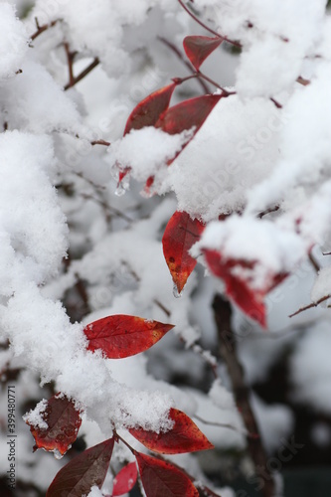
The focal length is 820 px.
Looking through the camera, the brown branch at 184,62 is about 0.447 metres away.
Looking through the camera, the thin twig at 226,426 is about 0.435 metres away.
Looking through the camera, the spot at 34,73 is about 0.341 metres away.
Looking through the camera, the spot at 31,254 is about 0.310 metres away.
